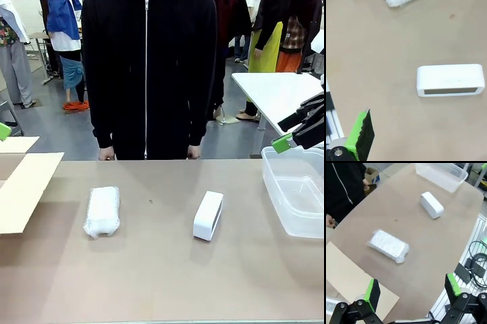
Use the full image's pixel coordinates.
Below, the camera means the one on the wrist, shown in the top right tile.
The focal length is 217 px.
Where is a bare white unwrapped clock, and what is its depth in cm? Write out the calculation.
Location: (450, 79)
Opposite edges: (416, 81), (484, 79)
Apparent size = √((484 − 416)² + (81 − 79)²) = 68 px
Physical size ≈ 13.3 cm
Depth = focal length × physical size / apparent size = 217 × 13.3 / 68 = 42.4 cm
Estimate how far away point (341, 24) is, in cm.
56.9
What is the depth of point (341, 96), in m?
0.482
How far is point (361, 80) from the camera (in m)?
0.498
